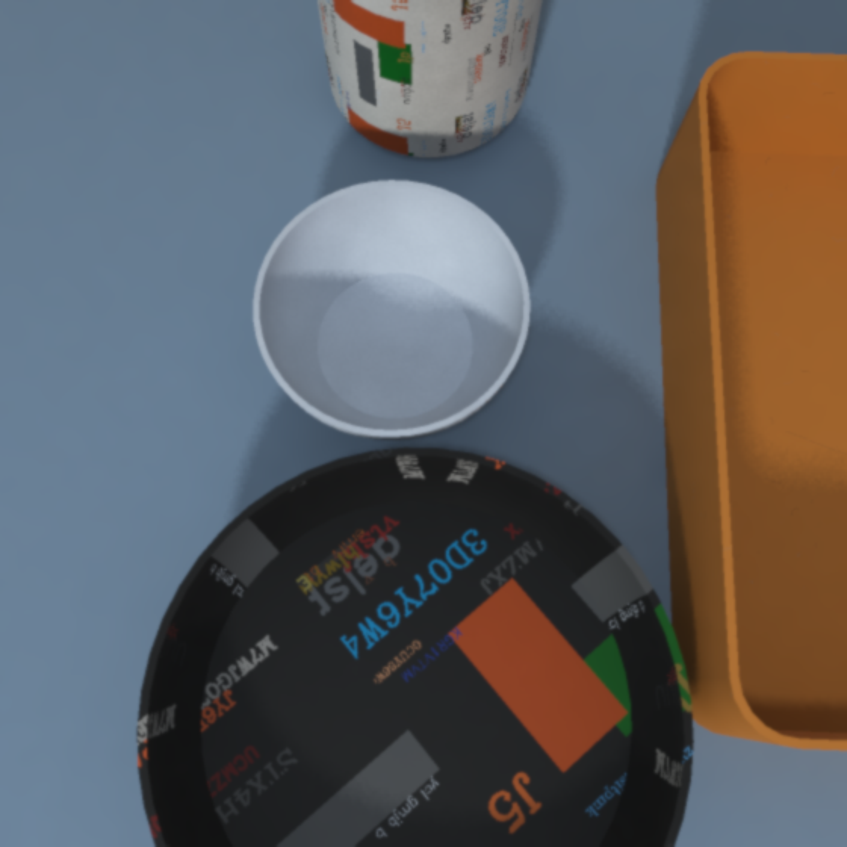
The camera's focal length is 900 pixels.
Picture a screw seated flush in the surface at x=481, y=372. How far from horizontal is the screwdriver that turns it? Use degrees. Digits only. 29
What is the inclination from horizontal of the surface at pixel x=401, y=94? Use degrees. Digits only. 90
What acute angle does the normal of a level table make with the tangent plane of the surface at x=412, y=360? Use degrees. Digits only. 90
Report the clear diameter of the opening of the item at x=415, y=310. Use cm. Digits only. 7
